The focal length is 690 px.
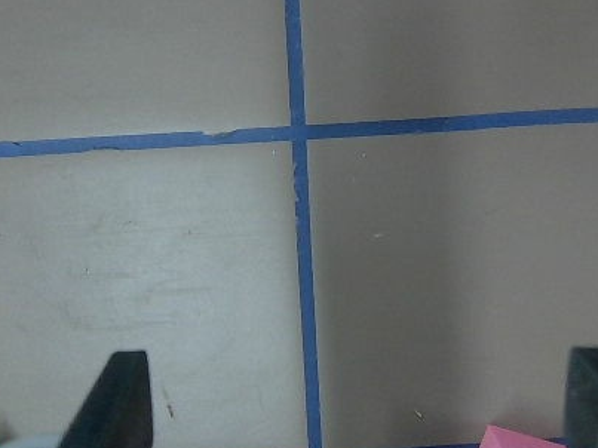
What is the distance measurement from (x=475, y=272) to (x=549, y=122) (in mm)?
113

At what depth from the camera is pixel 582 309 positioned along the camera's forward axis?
19.24 inches

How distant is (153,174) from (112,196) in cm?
3.2

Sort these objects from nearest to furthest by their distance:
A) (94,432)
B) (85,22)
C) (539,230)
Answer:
1. (94,432)
2. (85,22)
3. (539,230)

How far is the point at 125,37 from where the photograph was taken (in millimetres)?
448

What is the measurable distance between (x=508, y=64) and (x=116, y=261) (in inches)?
11.62

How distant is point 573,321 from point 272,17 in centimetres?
29.6

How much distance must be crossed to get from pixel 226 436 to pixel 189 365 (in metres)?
0.06

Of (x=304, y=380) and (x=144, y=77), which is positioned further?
(x=304, y=380)

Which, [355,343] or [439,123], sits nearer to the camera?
[439,123]

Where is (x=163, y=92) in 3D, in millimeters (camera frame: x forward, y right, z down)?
(455, -89, -87)

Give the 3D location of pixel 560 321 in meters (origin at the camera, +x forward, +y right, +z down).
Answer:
(0.490, 0.184, 0.068)

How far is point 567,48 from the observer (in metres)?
0.45

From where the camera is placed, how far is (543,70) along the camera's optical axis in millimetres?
454

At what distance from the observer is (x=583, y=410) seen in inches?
5.34

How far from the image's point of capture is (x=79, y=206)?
1.544 feet

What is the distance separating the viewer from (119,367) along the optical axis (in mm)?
136

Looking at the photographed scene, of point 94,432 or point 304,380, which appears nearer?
point 94,432

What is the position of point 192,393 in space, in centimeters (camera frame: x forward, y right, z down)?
(49.9, -7.6, 12.0)

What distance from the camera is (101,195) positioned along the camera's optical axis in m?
0.47

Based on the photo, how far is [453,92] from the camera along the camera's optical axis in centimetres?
45.7

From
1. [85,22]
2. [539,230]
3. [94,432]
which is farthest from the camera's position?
[539,230]

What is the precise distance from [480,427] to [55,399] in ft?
1.00
